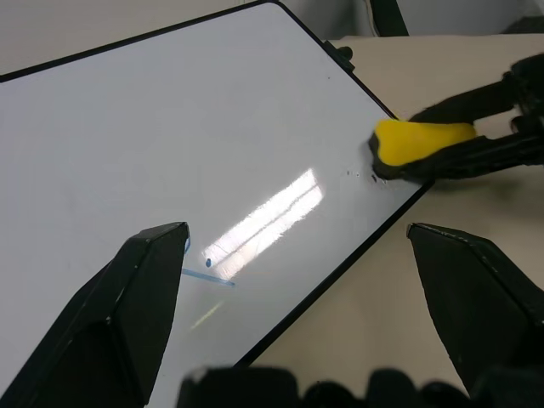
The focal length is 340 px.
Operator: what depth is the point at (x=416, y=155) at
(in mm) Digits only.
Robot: 216
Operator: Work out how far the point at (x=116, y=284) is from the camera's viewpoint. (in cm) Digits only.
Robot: 6.5
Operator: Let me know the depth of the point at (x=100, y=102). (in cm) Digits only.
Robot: 19.3
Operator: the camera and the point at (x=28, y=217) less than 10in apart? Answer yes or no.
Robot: Yes
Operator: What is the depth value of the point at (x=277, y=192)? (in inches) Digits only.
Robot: 8.0
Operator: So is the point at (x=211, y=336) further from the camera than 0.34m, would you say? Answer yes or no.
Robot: No
